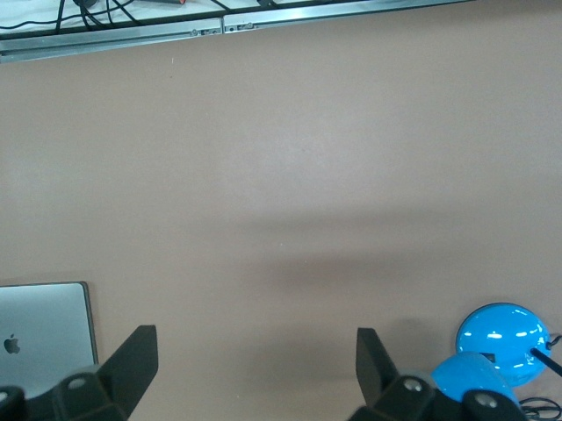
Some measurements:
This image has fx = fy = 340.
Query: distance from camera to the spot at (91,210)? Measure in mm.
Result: From where the picture was taken, the spot at (91,210) is about 591 millimetres away.
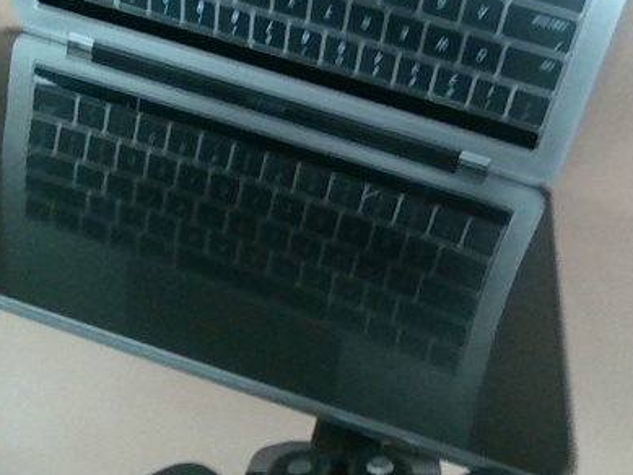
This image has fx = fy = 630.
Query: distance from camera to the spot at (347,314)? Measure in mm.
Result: From where the picture was taken, the spot at (347,314) is about 175 millimetres away.
